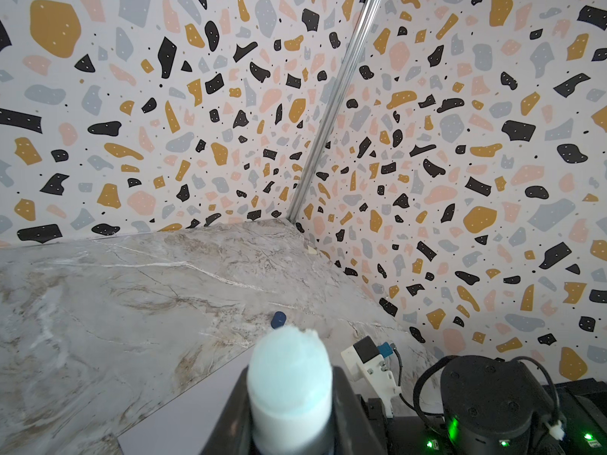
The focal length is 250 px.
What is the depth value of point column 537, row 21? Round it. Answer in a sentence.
In this image, the depth of point column 537, row 21 is roughly 54 cm.
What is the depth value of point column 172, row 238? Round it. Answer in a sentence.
In this image, the depth of point column 172, row 238 is roughly 60 cm.
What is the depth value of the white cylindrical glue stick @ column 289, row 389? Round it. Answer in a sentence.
In this image, the depth of the white cylindrical glue stick @ column 289, row 389 is roughly 6 cm.
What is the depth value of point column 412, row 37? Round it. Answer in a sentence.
In this image, the depth of point column 412, row 37 is roughly 67 cm.
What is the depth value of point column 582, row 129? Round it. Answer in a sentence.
In this image, the depth of point column 582, row 129 is roughly 51 cm.
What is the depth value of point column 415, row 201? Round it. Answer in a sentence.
In this image, the depth of point column 415, row 201 is roughly 70 cm.
